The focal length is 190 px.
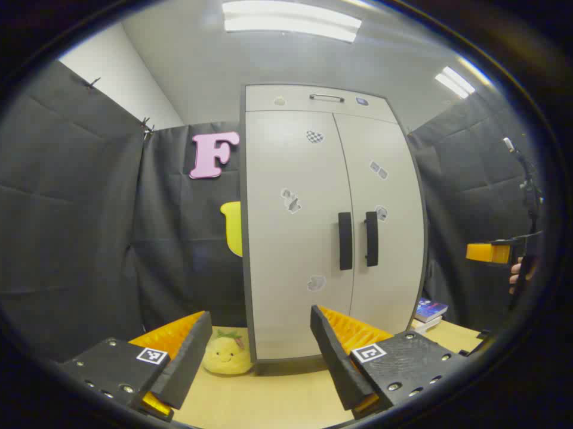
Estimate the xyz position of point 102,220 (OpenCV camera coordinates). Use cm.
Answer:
(-85.6, 2.6, 58.6)

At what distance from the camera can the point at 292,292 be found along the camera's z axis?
454 mm

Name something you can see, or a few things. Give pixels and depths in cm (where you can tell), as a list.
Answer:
- table (265, 399)
- shoe cabinet (331, 220): 48.6 cm

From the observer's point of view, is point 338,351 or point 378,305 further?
point 378,305

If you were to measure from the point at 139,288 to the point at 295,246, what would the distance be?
996 millimetres

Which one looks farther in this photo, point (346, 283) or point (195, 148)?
point (195, 148)

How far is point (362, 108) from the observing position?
0.55 meters

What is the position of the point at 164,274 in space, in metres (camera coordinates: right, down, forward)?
(-0.657, 0.379, 0.843)

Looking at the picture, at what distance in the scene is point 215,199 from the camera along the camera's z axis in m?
0.96

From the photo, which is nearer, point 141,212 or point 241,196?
point 241,196

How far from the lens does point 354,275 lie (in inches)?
18.87

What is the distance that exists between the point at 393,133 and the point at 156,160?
123.2 cm

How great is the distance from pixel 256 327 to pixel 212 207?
0.72 m

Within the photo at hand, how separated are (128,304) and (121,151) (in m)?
0.98

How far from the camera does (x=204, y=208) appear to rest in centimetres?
94.1

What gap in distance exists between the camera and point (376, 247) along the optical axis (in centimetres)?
46.2

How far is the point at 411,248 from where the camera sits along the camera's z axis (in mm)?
511

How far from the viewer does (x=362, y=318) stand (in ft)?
1.54
